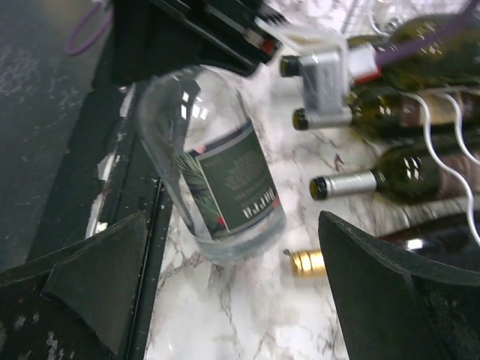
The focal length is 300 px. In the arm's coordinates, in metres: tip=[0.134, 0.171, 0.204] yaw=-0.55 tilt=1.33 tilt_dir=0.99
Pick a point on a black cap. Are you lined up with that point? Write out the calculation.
Black cap: at (319, 193)
Where the gripper would land if lowered vertically: (221, 265)
Error right in the image ≈ 0.107 m
Error up in the image ≈ 0.084 m
Image right, in the arm's axes = (cos(yaw), sin(yaw)) = (cos(-0.55), sin(-0.55)) = (0.853, -0.523)
Image up, in the arm's axes = (-sin(yaw), cos(yaw)) = (0.523, 0.853)
Move = error right × image right + error up × image up = 0.107 × (0.853, -0.523) + 0.084 × (0.523, 0.853) = (0.135, 0.016) m
New position = tip + move = (0.134, 0.171) + (0.135, 0.016) = (0.269, 0.187) m
Length of the move = √(0.135² + 0.016²) = 0.136 m
Lined up (within 0.02 m)? 0.136 ≥ 0.02, so no
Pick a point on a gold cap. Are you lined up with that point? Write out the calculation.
Gold cap: at (307, 264)
Where the gripper would land if lowered vertically: (221, 265)
Error right in the image ≈ 0.088 m
Error up in the image ≈ 0.008 m
Image right, in the arm's axes = (cos(yaw), sin(yaw)) = (cos(-0.55), sin(-0.55)) = (0.853, -0.523)
Image up, in the arm's axes = (-sin(yaw), cos(yaw)) = (0.523, 0.853)
Move = error right × image right + error up × image up = 0.088 × (0.853, -0.523) + 0.008 × (0.523, 0.853) = (0.079, -0.039) m
New position = tip + move = (0.134, 0.171) + (0.079, -0.039) = (0.213, 0.132) m
Length of the move = √(0.079² + (-0.039)²) = 0.088 m
Lined up (within 0.02 m)? 0.088 ≥ 0.02, so no
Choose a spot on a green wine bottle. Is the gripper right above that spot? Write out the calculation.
Green wine bottle: at (406, 175)
Where the gripper would land if lowered vertically: (221, 265)
Error right in the image ≈ 0.204 m
Error up in the image ≈ 0.100 m
Image right, in the arm's axes = (cos(yaw), sin(yaw)) = (cos(-0.55), sin(-0.55)) = (0.853, -0.523)
Image up, in the arm's axes = (-sin(yaw), cos(yaw)) = (0.523, 0.853)
Move = error right × image right + error up × image up = 0.204 × (0.853, -0.523) + 0.100 × (0.523, 0.853) = (0.226, -0.021) m
New position = tip + move = (0.134, 0.171) + (0.226, -0.021) = (0.360, 0.150) m
Length of the move = √(0.226² + (-0.021)²) = 0.227 m
Lined up (within 0.02 m)? 0.227 ≥ 0.02, so no
